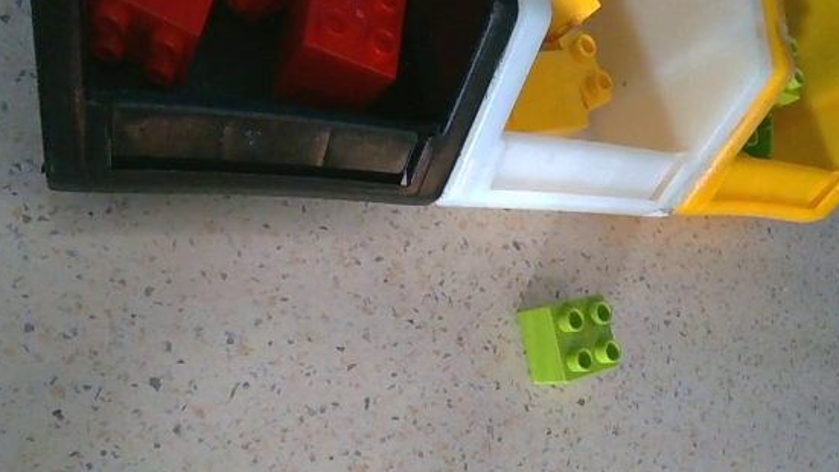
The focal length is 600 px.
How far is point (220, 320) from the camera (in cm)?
19.5
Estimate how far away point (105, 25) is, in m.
0.167
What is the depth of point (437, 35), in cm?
18.4
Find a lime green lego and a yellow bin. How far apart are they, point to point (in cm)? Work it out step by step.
Lime green lego: pixel (570, 343), depth ≈ 23.6 cm
Yellow bin: pixel (813, 172), depth ≈ 28.6 cm
Gap in the image plane ≈ 15.8 cm
Depth gap = 28.6 - 23.6 = 5.0 cm
Straight-line distance = √(gap in the image plane² + depth gap²) = √(15.8² + 5.0²) = 16.6 cm
